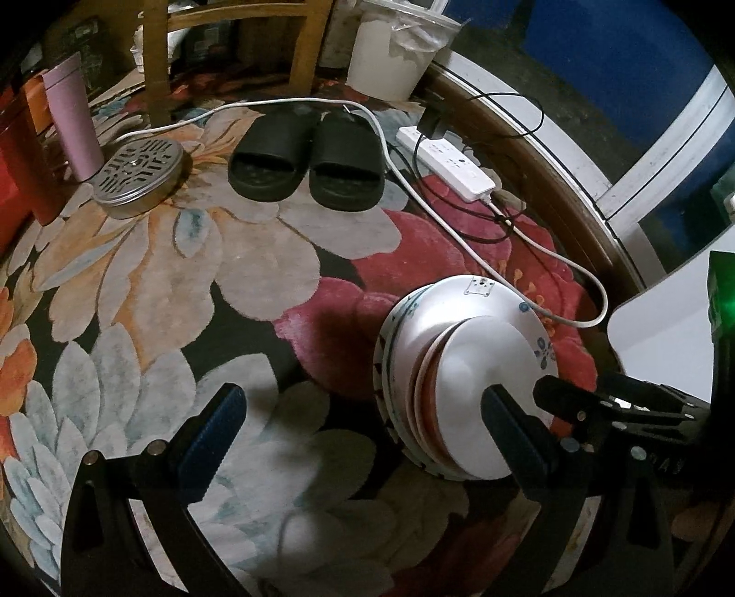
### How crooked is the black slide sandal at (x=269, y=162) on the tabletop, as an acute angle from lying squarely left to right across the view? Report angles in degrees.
89

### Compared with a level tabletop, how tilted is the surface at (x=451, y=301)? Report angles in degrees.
40

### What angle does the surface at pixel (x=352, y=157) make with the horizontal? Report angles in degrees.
12

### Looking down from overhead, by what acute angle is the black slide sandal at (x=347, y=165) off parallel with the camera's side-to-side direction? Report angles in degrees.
85

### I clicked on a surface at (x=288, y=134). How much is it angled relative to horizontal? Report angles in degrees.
14

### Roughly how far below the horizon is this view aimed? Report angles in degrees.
59

